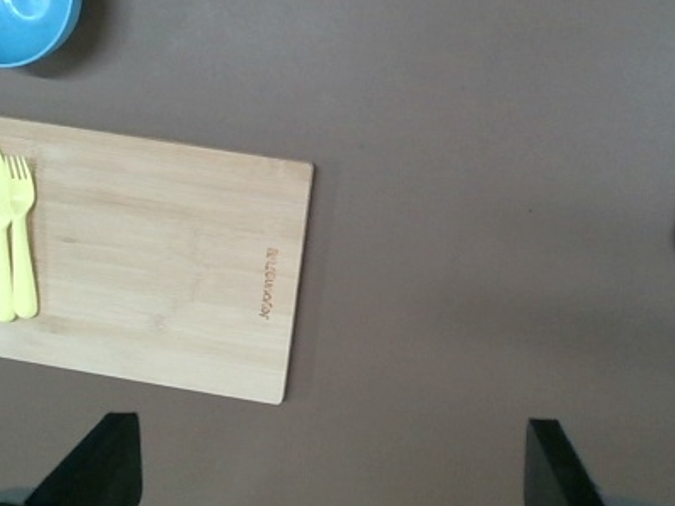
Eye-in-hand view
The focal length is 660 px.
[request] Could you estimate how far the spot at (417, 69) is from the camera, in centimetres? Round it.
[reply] 57cm
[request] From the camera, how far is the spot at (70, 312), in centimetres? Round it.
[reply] 65cm
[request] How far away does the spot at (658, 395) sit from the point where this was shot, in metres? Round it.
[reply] 0.62m
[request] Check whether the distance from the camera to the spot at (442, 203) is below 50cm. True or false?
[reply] False
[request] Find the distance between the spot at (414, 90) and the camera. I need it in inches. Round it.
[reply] 23in
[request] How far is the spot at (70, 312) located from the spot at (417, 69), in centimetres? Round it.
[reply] 40cm
